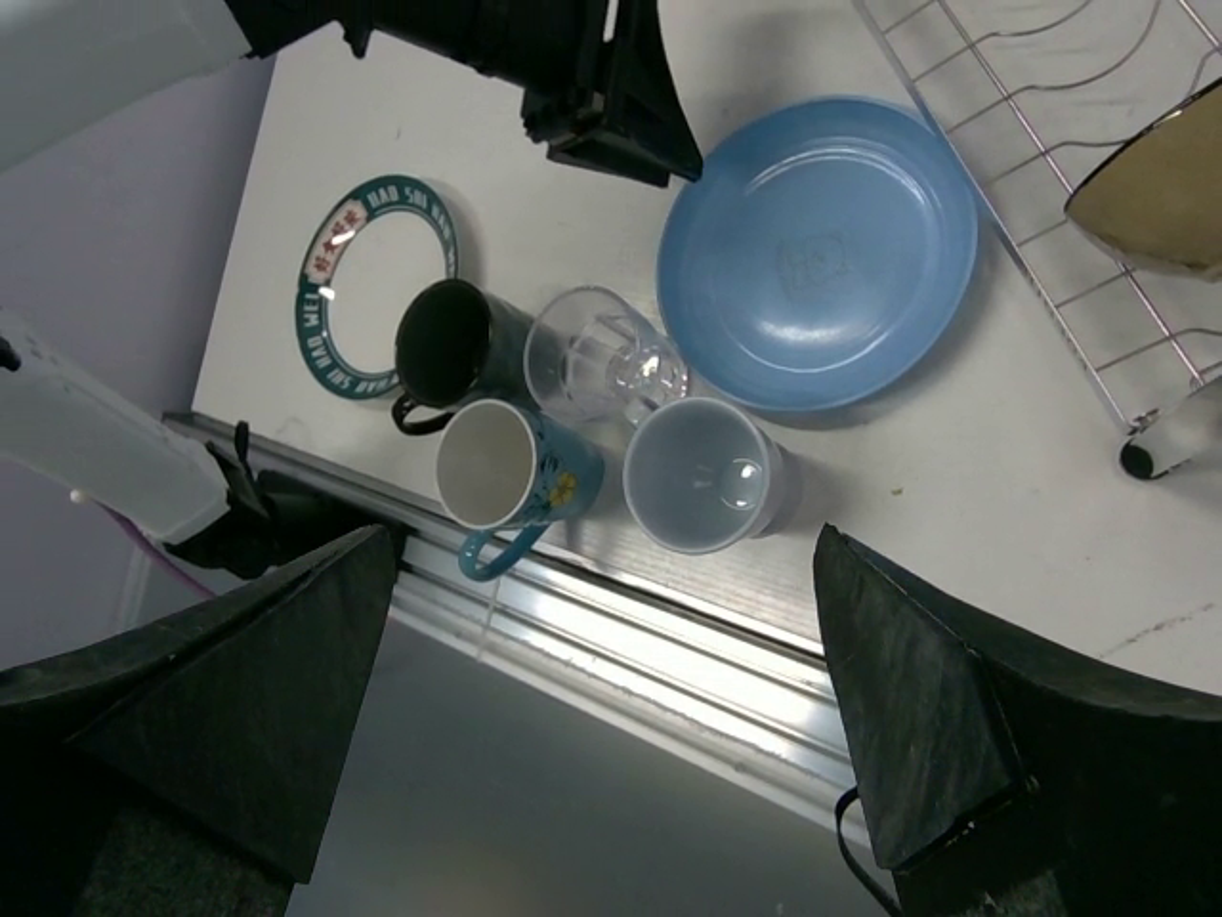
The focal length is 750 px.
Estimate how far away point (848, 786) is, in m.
0.438
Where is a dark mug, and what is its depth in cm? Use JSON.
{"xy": [461, 342], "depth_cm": 55.8}
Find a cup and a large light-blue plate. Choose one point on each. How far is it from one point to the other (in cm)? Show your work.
Cup: pixel (548, 463), depth: about 45.7 cm
Large light-blue plate: pixel (816, 258), depth: about 48.0 cm
Gap in the image plane: about 21.3 cm
Depth gap = 48.0 - 45.7 = 2.3 cm
Straight-line distance = sqrt(gap in the image plane^2 + depth gap^2) = sqrt(21.3^2 + 2.3^2) = 21.4 cm
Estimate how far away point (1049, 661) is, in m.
0.081
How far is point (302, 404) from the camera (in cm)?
71.8
